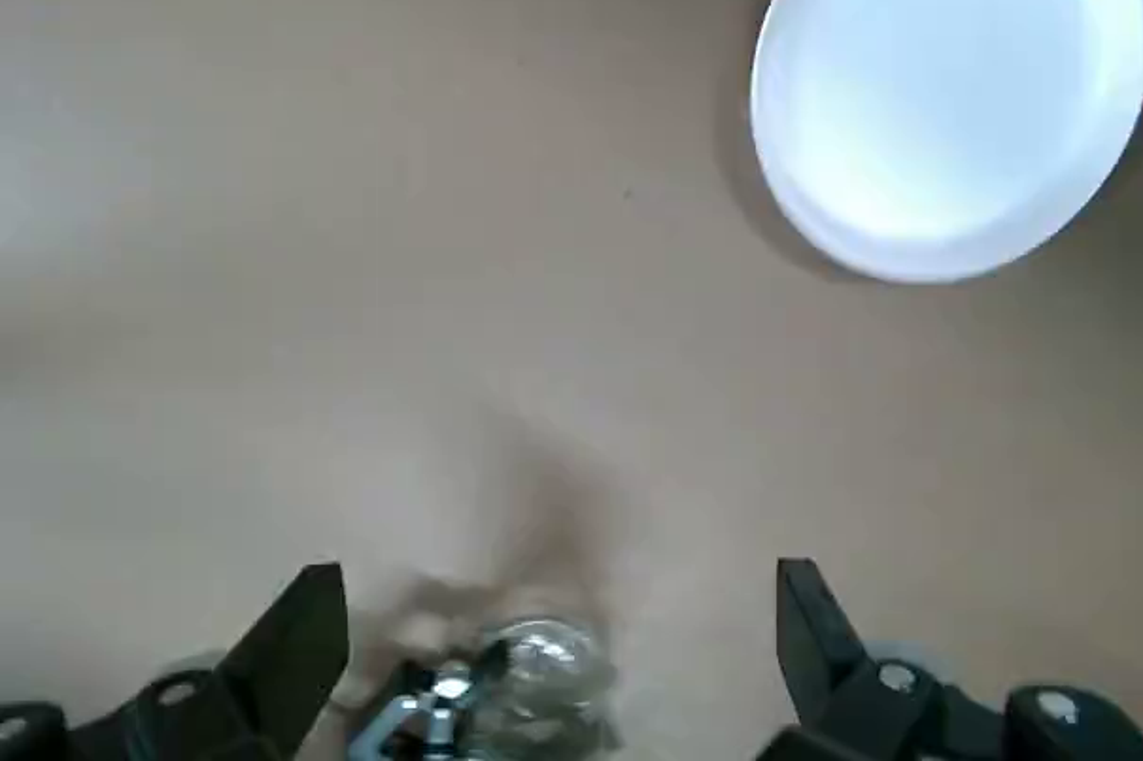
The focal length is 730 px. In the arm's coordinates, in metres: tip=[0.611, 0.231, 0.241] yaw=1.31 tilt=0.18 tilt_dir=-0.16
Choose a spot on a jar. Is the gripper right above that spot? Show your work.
Jar: at (539, 671)
Spot straight below the gripper: (582, 283)
Offset right in the image ≈ -0.032 m
Offset up in the image ≈ -0.249 m
Image right, in the arm's axes = (cos(yaw), sin(yaw)) = (cos(1.31), sin(1.31)) = (0.258, 0.966)
Image up, in the arm's axes = (-sin(yaw), cos(yaw)) = (-0.966, 0.258)
Move = offset right * image right + offset up * image up = -0.032 * (0.258, 0.966) + (-0.249) * (-0.966, 0.258) = (0.232, -0.095) m
Target = tip + move = (0.611, 0.231) + (0.232, -0.095) = (0.843, 0.136) m
Length of the move = sqrt(0.232^2 + (-0.095)^2) = 0.251 m
Lined up (within 0.02 m)? 0.251 >= 0.02, so no
